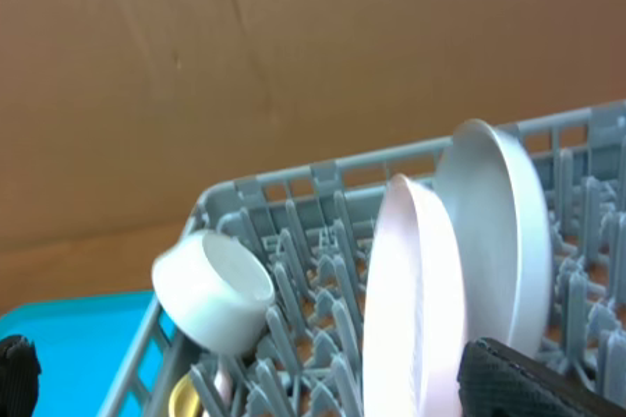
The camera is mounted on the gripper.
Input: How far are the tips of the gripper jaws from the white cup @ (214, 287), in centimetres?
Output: roughly 26.9 cm
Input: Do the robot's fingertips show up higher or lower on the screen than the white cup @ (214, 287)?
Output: lower
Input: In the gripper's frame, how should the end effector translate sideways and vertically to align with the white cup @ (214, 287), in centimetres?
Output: left by 2.9 cm / down by 14.6 cm
